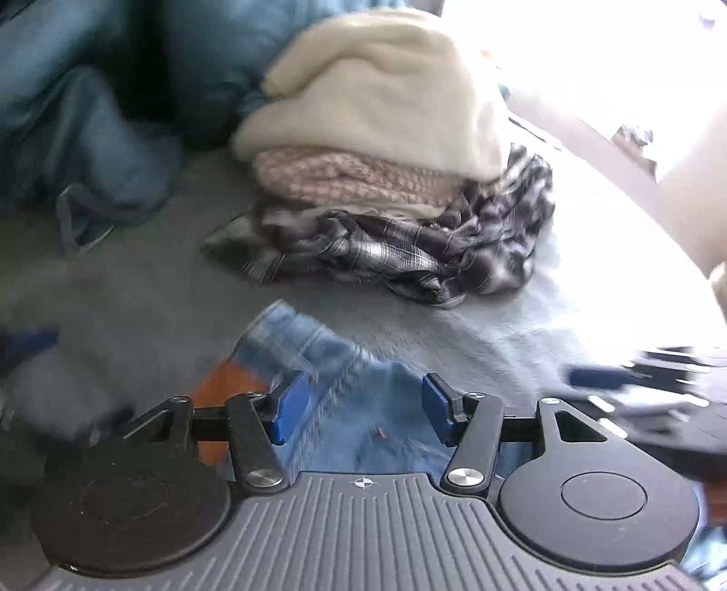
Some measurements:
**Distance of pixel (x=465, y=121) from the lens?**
Somewhere near 13.9 in.

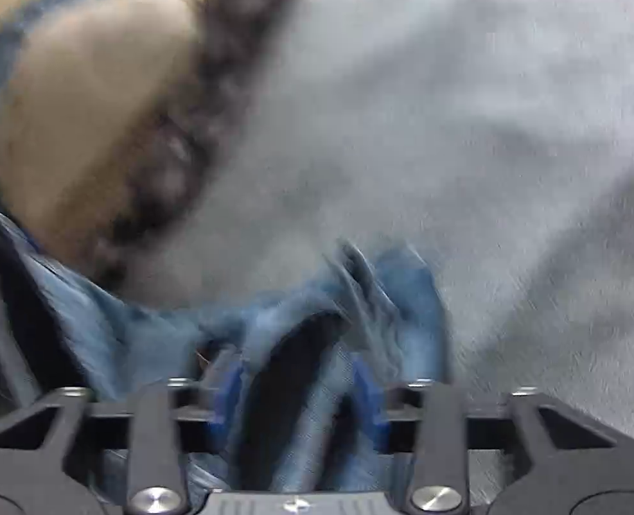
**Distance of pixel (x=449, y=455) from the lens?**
Somewhere near 2.7 in.

